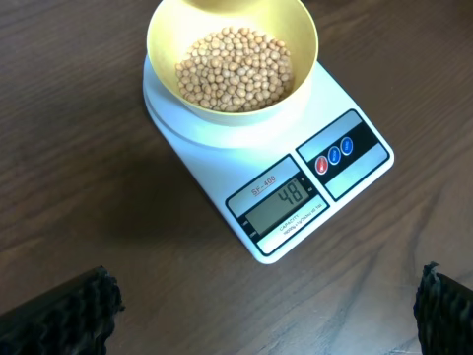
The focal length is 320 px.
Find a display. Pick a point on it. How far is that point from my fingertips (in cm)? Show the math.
Where the fingertips would meet: at (267, 291), depth ≈ 9.5 cm
Display: at (289, 197), depth ≈ 26.0 cm
Forward = object depth − fingertip depth = 26.0 − 9.5 = 16.5 cm
Right of the fingertips ≈ 1.6 cm
Down from the fingertips ≈ -1.8 cm
Total distance = √(forward² + right² + down²) = √(16.5² + 1.6² + (-1.8)²) = 16.7 cm
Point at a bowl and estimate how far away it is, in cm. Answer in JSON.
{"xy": [185, 19], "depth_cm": 24.7}
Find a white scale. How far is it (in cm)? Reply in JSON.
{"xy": [282, 169], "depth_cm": 26.3}
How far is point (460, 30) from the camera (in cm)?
34.8
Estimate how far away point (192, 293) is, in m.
0.25
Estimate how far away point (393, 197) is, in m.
0.28
